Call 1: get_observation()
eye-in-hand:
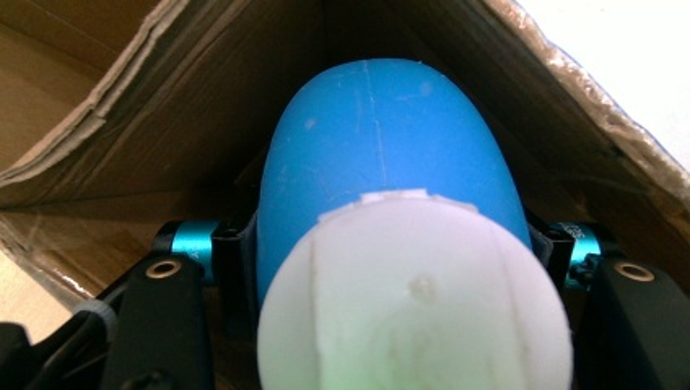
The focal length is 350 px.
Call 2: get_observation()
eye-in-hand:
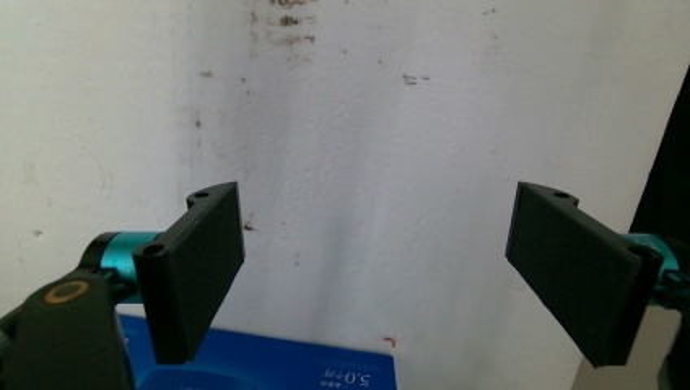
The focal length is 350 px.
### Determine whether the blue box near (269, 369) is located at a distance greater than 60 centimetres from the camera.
no

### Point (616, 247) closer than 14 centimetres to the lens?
yes

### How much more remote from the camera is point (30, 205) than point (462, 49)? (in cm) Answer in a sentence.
Measured from the camera, point (30, 205) sits behind point (462, 49) by 3.7 centimetres.

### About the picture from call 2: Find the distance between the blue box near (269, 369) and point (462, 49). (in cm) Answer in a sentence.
The 3D distance between the blue box near (269, 369) and point (462, 49) comes to 23.9 centimetres.

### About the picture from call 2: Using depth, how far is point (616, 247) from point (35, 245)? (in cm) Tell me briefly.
Going straight from point (616, 247) to point (35, 245) covers 33.7 centimetres.

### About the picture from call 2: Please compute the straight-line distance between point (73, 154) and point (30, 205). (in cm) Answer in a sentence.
The vector from point (73, 154) to point (30, 205) has a length of 5.3 centimetres.

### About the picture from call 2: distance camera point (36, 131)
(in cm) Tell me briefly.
From the lens, point (36, 131) is about 23.4 centimetres away.

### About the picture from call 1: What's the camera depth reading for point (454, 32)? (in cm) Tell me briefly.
The distance from the camera to point (454, 32) is 8.0 centimetres.

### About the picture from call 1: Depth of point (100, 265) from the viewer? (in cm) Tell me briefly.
Point (100, 265) lies at roughly 6.7 centimetres from the camera.

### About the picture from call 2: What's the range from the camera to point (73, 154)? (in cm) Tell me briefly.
Looking through the camera, point (73, 154) is about 23.7 centimetres away.

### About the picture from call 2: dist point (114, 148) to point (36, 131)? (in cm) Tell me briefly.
Point (114, 148) and point (36, 131) sit about 5.3 centimetres from each other.

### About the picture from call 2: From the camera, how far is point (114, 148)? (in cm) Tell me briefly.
The picture puts point (114, 148) at a depth of 23.5 centimetres.

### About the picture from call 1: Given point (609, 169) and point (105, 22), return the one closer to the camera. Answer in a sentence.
Between point (609, 169) and point (105, 22), the lens is nearest to point (609, 169).

